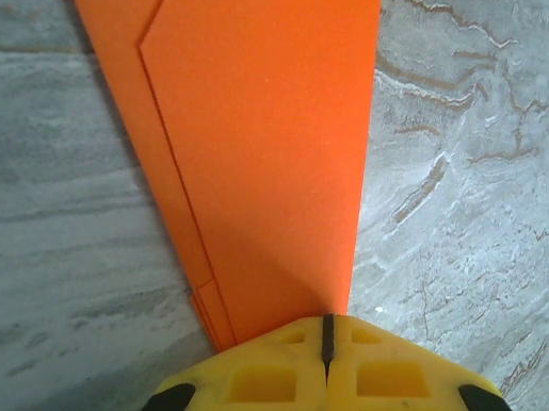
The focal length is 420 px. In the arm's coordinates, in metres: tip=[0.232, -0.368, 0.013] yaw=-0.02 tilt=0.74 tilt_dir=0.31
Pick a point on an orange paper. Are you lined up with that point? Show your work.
Orange paper: at (232, 35)
Going straight down, the gripper lands at: (316, 336)
Error right in the image ≈ -0.021 m
Error up in the image ≈ 0.064 m
Image right, in the arm's axes = (cos(yaw), sin(yaw)) = (cos(-0.02), sin(-0.02)) = (1.000, -0.020)
Image up, in the arm's axes = (-sin(yaw), cos(yaw)) = (0.020, 1.000)
Move = error right × image right + error up × image up = -0.021 × (1.000, -0.020) + 0.064 × (0.020, 1.000) = (-0.020, 0.064) m
Target = tip + move = (0.232, -0.368) + (-0.020, 0.064) = (0.212, -0.304) m
Length of the move = √((-0.020)² + 0.064²) = 0.067 m
Lined up (within 0.02 m)? 0.067 ≥ 0.02, so no
